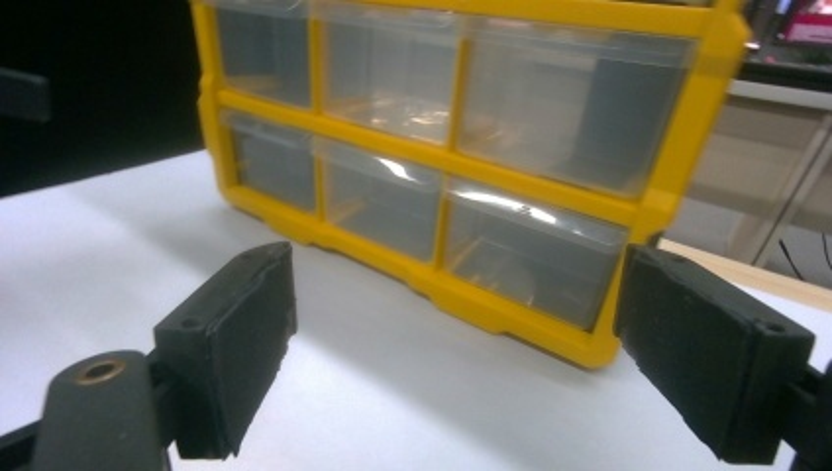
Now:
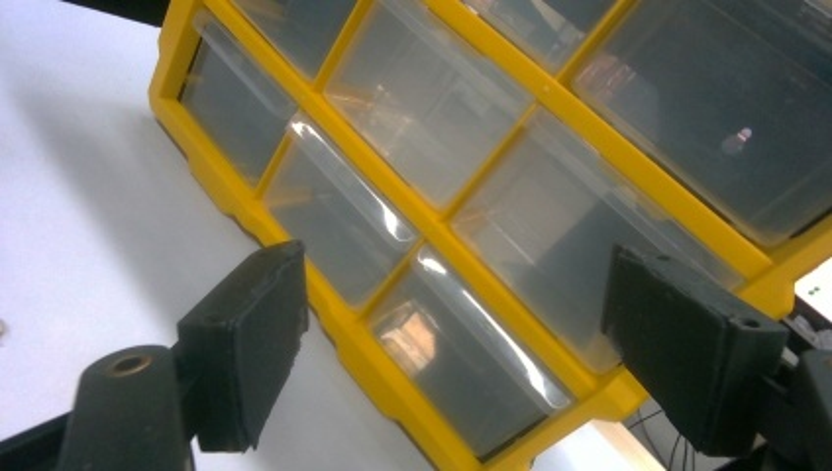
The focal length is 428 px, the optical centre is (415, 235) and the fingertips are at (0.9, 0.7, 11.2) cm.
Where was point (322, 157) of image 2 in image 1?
[344, 157]
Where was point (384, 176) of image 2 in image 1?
[388, 142]
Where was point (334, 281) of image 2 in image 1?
[408, 250]
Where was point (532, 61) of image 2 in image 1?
out of view
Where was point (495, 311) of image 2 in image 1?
[526, 195]
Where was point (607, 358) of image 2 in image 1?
[640, 181]
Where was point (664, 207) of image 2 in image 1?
[597, 25]
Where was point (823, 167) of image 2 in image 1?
out of view
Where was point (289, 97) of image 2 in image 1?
[302, 130]
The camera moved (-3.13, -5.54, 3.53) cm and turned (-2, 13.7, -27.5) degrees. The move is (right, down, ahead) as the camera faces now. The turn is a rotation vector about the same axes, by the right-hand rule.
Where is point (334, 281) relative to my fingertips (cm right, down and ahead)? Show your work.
Same point in image 1: (408, 250)
Lens distortion: small
Corrected for the turn = (408, 250) rotated by (2, -13.7, 27.5) degrees = (304, 206)
Shift in y = 206 - 281 = -75 px
Pixels from centre = 206 - 235 = -29 px
Depth = (focal length * move down - pixels from centre * move ahead) / shift = (428 * (-5.54) - (-29) * 3.53) / (-75) = (-2371.12 - (-102.37)) / (-75) = -2268.75 / (-75) = 30.2 cm
Right of the camera = (x - centre x) * depth / focal length = (334 - 415) * 30.2 / 428 = -5.7 cm
Down from the camera = (y - centre y) * depth / focal length = (281 - 235) * 30.2 / 428 = 3.2 cm
From the fingertips = (right, down, depth) - fingertips = (-5.7, 3.2, 30.2) - (0.9, 0.7, 11.2) = (-6.6, 2.5, 19.0) cm
Would the fingertips close on that exact spot? no
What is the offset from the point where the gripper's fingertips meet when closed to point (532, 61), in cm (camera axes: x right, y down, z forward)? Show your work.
Same point in image 1: out of view, so can't triangulate
Estimated depth: about 20.6 cm
Right of the camera = (x - centre x) * depth / focal length = (532 - 415) * 20.6 / 428 = 5.6 cm
Down from the camera = (y - centre y) * depth / focal length = (61 - 235) * 20.6 / 428 = -8.4 cm
From the fingertips = (right, down, depth) - fingertips = (5.6, -8.4, 20.6) - (0.9, 0.7, 11.2) = (4.7, -9.1, 9.4) cm
Would the fingertips close on that exact spot? no
